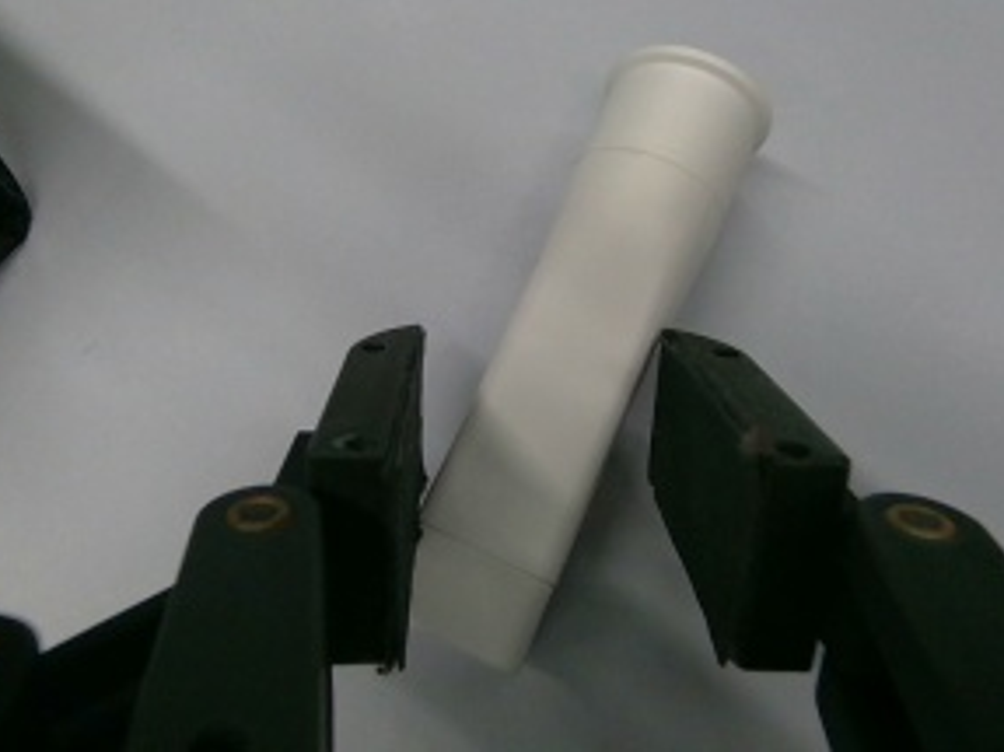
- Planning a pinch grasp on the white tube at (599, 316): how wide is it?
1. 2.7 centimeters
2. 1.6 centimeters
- 2
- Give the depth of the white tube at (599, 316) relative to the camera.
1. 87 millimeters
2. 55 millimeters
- 1
